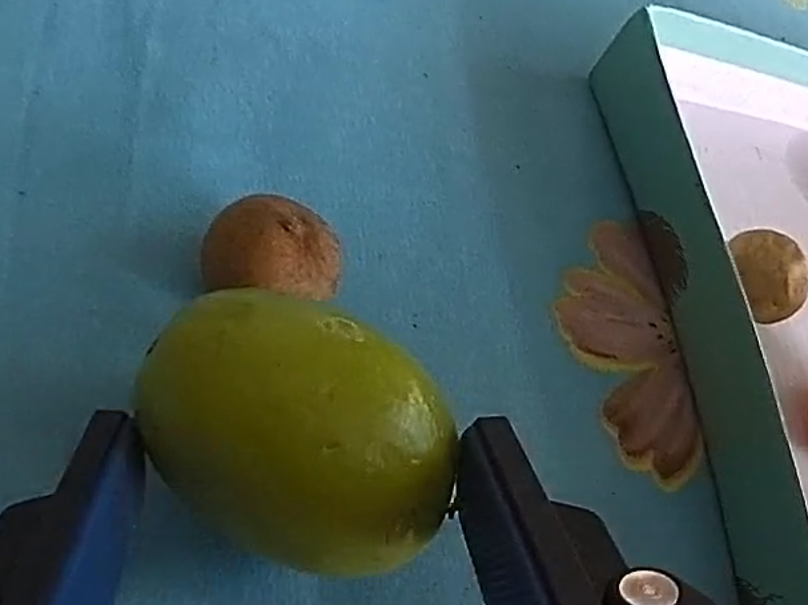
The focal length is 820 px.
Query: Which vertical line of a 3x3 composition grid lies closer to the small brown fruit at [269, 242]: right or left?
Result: left
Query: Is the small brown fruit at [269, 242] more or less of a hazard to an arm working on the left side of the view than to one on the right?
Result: more
